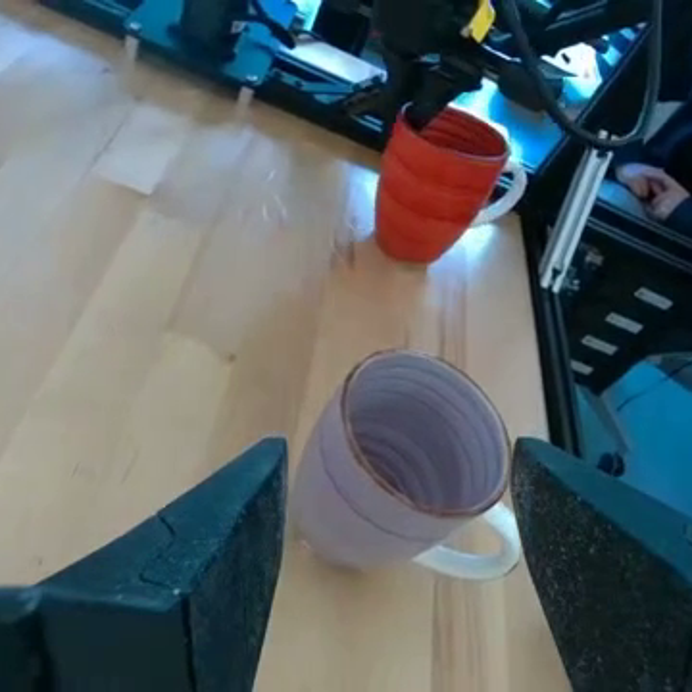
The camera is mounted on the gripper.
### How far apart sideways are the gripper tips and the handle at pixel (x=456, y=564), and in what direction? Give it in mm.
right by 48 mm

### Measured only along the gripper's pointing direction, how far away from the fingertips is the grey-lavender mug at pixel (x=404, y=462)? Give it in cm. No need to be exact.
20 cm

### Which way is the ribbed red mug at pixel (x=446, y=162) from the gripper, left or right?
right

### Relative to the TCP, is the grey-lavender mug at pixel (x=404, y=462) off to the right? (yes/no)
yes

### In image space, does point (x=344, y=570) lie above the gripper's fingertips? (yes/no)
no

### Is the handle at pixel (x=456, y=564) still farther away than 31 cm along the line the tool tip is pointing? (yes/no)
no

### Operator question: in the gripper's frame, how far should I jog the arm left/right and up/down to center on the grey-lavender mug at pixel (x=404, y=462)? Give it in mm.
right by 24 mm; down by 115 mm

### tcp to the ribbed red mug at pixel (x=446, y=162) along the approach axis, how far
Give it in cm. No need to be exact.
37 cm

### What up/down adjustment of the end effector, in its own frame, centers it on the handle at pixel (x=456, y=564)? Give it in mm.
down by 153 mm

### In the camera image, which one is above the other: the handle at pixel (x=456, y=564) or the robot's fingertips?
the robot's fingertips

